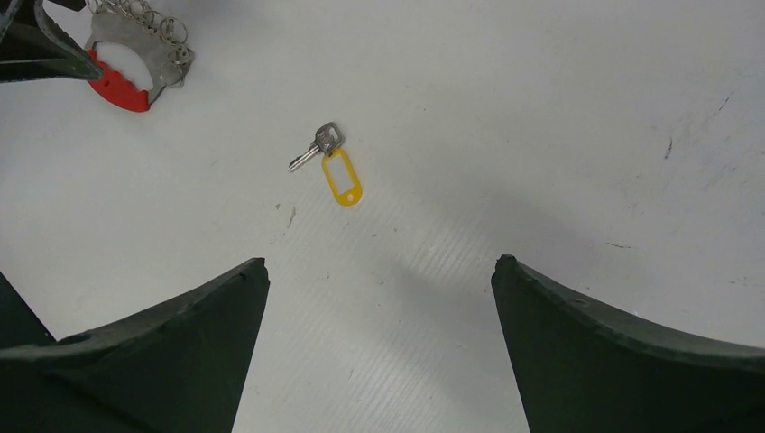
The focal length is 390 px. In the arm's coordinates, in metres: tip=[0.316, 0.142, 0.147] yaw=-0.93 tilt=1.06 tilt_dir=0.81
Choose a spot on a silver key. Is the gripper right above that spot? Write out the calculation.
Silver key: at (330, 139)
Going straight down, the gripper lands at: (435, 273)
Error right in the image ≈ -0.080 m
Error up in the image ≈ 0.105 m
Image right, in the arm's axes = (cos(yaw), sin(yaw)) = (cos(-0.93), sin(-0.93)) = (0.598, -0.802)
Image up, in the arm's axes = (-sin(yaw), cos(yaw)) = (0.802, 0.598)
Move = error right × image right + error up × image up = -0.080 × (0.598, -0.802) + 0.105 × (0.802, 0.598) = (0.036, 0.127) m
Goal = tip + move = (0.316, 0.142) + (0.036, 0.127) = (0.352, 0.269) m
Length of the move = √(0.036² + 0.127²) = 0.132 m
Lined up (within 0.02 m)? 0.132 ≥ 0.02, so no
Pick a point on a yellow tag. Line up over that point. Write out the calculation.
Yellow tag: at (336, 162)
Going straight down, the gripper lands at: (435, 273)
Error right in the image ≈ -0.077 m
Error up in the image ≈ 0.087 m
Image right, in the arm's axes = (cos(yaw), sin(yaw)) = (cos(-0.93), sin(-0.93)) = (0.598, -0.802)
Image up, in the arm's axes = (-sin(yaw), cos(yaw)) = (0.802, 0.598)
Move = error right × image right + error up × image up = -0.077 × (0.598, -0.802) + 0.087 × (0.802, 0.598) = (0.024, 0.114) m
Goal = tip + move = (0.316, 0.142) + (0.024, 0.114) = (0.340, 0.256) m
Length of the move = √(0.024² + 0.114²) = 0.116 m
Lined up already (within 0.02 m)? 0.116 ≥ 0.02, so no
